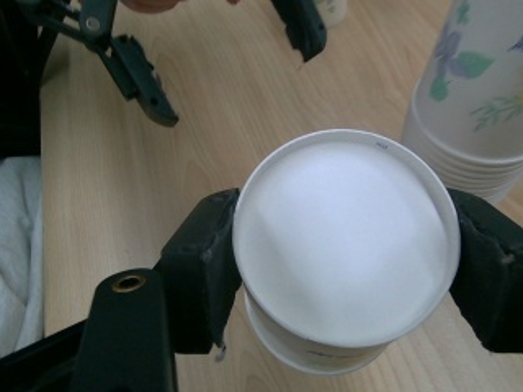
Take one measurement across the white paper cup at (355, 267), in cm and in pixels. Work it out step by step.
Real span ≈ 5.1 cm
Endpoints: (272, 155), (404, 332)
Apparent span = √((404 - 272)² + (332 - 155)²) = 221 px
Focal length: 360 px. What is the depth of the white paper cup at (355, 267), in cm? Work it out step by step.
Distance from the camera = focal length × real span / apparent span = 360 × 5.1 / 221 = 8.3 cm
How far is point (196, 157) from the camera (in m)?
0.302
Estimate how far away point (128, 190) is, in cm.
29.3
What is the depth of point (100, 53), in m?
0.148
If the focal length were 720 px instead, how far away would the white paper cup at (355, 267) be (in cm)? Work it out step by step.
Distance from the camera = focal length × real span / apparent span = 720 × 5.1 / 221 = 16.6 cm
